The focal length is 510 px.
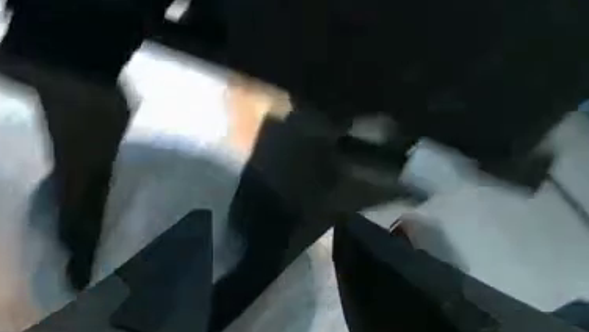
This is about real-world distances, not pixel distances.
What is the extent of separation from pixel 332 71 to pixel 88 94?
0.07 metres

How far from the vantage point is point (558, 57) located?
86 millimetres

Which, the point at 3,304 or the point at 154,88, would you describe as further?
the point at 154,88

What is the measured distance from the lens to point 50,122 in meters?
0.12

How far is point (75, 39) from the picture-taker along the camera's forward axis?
0.360 ft

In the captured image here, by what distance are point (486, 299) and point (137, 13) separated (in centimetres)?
8.8

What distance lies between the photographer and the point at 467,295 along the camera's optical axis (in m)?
0.07

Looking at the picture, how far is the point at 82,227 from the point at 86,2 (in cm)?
6.2

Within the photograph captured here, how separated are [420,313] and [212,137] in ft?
0.96

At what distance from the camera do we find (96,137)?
124 mm

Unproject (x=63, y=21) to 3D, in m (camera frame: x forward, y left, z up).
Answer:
(0.106, 0.051, 0.032)

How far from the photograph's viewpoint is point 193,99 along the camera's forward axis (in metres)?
0.38

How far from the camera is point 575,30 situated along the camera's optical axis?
84mm

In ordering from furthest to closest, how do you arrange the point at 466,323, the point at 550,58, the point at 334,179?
the point at 334,179 → the point at 550,58 → the point at 466,323

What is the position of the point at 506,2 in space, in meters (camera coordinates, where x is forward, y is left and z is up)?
(0.080, -0.032, 0.025)

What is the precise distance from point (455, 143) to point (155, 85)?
311 mm

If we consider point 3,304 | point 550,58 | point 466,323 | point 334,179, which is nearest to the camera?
point 466,323

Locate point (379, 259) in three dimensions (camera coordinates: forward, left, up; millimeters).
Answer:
(85, -13, -15)

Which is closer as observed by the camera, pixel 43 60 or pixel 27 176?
pixel 43 60

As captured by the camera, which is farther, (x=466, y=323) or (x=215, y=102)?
(x=215, y=102)

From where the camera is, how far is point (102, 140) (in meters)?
0.12

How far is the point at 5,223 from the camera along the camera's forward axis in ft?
0.75

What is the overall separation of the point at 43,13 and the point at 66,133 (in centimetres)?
3.1
